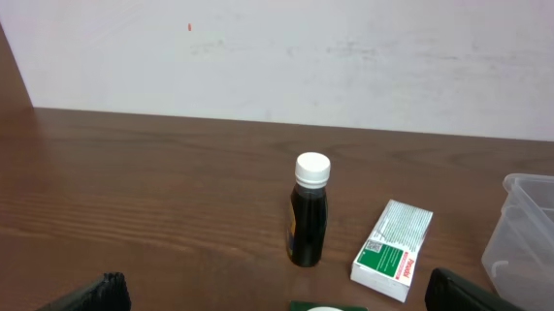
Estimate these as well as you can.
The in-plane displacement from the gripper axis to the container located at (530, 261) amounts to 8.3 inches right and 4.0 inches down.
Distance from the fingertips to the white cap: 7.1 inches.
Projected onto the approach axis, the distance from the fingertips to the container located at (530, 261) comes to 4.9 inches.
